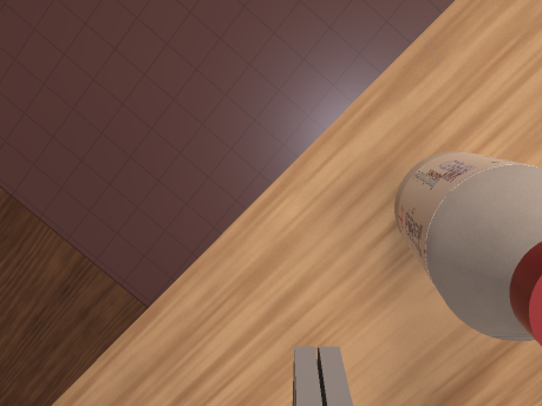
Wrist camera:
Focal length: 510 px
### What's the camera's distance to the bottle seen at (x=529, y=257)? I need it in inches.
4.8 in

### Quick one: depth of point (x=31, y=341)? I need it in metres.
1.228 m

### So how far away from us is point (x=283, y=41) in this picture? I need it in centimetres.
25.1 cm

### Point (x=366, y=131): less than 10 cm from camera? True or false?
false

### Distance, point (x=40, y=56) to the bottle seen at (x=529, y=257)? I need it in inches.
9.7 in

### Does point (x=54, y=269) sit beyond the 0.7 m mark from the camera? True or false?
true

